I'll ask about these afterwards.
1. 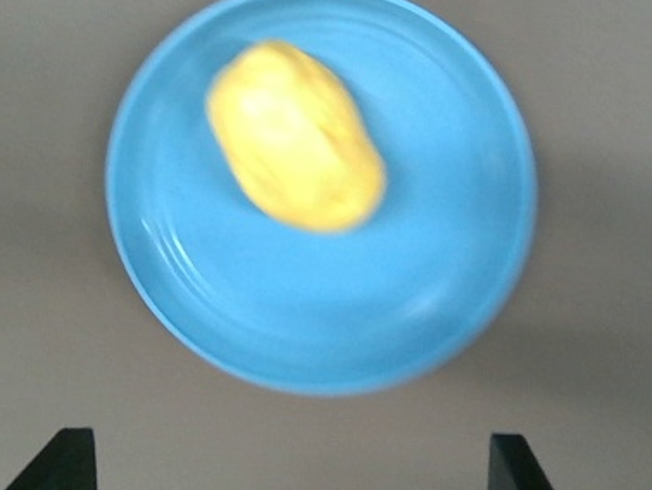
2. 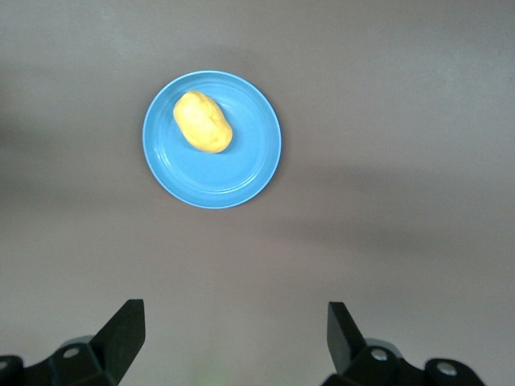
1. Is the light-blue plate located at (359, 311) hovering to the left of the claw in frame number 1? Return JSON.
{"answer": false}
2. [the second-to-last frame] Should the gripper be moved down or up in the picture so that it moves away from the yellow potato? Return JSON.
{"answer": "down"}
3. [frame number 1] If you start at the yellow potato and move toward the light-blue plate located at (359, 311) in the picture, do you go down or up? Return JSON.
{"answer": "down"}
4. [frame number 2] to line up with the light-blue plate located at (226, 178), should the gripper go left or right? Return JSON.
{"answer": "left"}
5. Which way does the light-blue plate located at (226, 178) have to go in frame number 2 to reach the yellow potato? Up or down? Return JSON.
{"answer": "up"}
